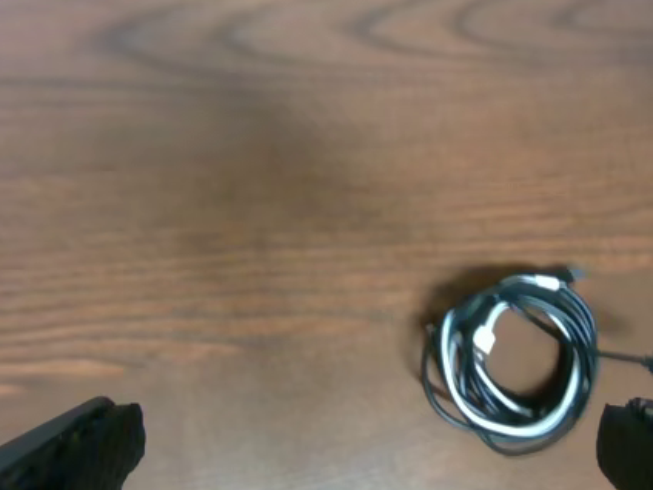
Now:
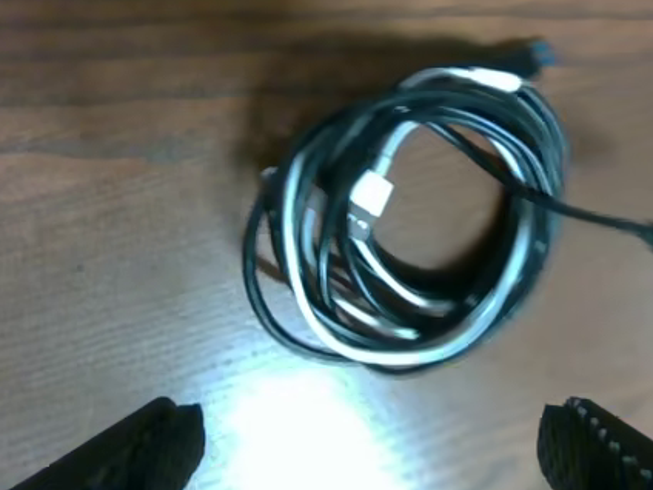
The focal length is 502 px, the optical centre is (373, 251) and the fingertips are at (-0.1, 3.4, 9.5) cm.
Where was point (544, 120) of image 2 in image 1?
[578, 304]
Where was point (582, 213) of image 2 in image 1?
[608, 354]
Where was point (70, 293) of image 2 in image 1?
[326, 388]
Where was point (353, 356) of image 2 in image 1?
[481, 423]
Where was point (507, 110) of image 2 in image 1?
[555, 296]
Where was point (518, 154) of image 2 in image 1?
[564, 322]
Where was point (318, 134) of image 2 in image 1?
[456, 305]
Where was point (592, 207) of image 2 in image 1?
[613, 350]
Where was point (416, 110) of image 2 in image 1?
[506, 296]
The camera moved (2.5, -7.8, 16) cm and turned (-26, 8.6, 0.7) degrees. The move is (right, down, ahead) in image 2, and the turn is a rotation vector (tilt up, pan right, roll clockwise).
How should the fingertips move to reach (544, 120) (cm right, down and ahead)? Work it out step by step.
Match in image 1: (578, 304)
Lens distortion: small
Corrected for the turn = (578, 304) rotated by (26, -8.6, -0.7) degrees = (502, 69)
Disparity in y = 69 - 120 = -51 px
Pixels from centre = 69 - 251 = -182 px
Depth = (focal length · move down - pixels from centre · move ahead) / disparity = (502 · (-7.8) - (-182) · 16) / (-51) = (-3915.6 - (-2912)) / (-51) = -1003.6 / (-51) = 19.7 cm
Right of the camera = (x - centre x) · depth / focal length = (544 - 373) · 19.7 / 502 = 6.7 cm
Down from the camera = (y - centre y) · depth / focal length = (120 - 251) · 19.7 / 502 = -5.1 cm
Offset = (right, down, depth) - fingertips = (6.7, -5.1, 19.7) - (-0.1, 3.4, 9.5) = (6.8, -8.5, 10.2) cm
Between the fingers? no
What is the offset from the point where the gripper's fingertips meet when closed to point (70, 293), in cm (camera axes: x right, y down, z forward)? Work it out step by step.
Match in image 1: (326, 388)
Lens distortion: small
Corrected for the turn = (326, 388) rotated by (26, -8.6, -0.7) degrees = (249, 157)
Disparity in x = 249 - 70 = 179 px
Pixels from centre = 249 - 373 = -124 px
Depth = (focal length · move right - pixels from centre · move ahead) / disparity = (502 · 2.5 - (-124) · 16) / 179 = (1255 - (-1984)) / 179 = 3239 / 179 = 18.1 cm
Right of the camera = (x - centre x) · depth / focal length = (70 - 373) · 18.1 / 502 = -10.9 cm
Down from the camera = (y - centre y) · depth / focal length = (293 - 251) · 18.1 / 502 = 1.5 cm
Offset = (right, down, depth) - fingertips = (-10.9, 1.5, 18.1) - (-0.1, 3.4, 9.5) = (-10.8, -1.9, 8.6) cm
Between the fingers? no
